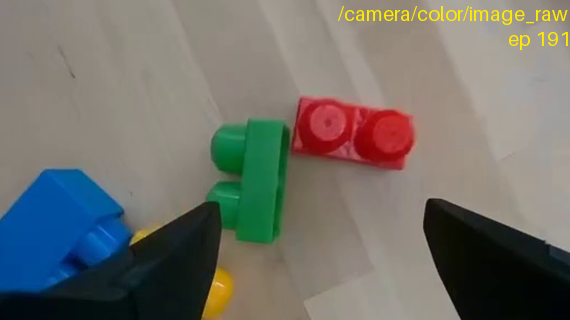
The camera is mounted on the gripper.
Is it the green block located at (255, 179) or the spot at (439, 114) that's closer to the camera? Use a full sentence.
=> The nearer to the camera, of the green block located at (255, 179) and the spot at (439, 114), is the green block located at (255, 179).
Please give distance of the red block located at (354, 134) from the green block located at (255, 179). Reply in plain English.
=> Straight-line distance, the red block located at (354, 134) to the green block located at (255, 179): 6cm.
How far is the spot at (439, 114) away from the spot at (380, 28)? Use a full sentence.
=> The distance from the spot at (439, 114) to the spot at (380, 28) is 6cm.
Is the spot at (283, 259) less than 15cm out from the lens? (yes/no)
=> No
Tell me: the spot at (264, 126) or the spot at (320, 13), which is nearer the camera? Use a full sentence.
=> Of the spot at (264, 126) and the spot at (320, 13), the lower depth value goes to the spot at (264, 126).
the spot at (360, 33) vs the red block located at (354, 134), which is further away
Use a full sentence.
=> In this photo, of the spot at (360, 33) and the red block located at (354, 134), the more distant one is the spot at (360, 33).
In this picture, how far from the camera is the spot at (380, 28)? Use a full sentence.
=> The z-distance from the camera to the spot at (380, 28) is 22cm.
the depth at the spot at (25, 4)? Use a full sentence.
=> From the lens, the spot at (25, 4) is about 22cm away.
